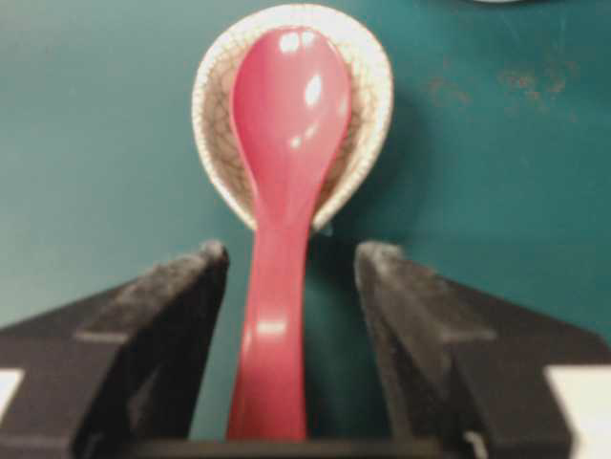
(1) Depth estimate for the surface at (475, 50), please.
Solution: Roughly 9.4 inches.
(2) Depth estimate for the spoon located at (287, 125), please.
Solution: Roughly 7.9 inches.
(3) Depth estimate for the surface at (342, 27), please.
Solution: Roughly 8.2 inches.
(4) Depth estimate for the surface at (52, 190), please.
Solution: Roughly 8.5 inches.
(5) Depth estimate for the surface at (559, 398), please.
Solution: Roughly 3.1 inches.
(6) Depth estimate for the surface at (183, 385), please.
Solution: Roughly 5.0 inches.
